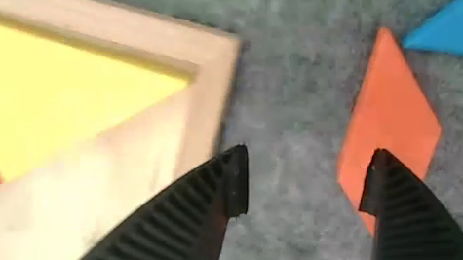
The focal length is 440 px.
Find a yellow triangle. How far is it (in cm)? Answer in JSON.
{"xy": [36, 94], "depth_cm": 13.6}
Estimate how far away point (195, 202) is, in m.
0.101
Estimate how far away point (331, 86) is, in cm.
14.0
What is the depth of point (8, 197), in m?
0.154
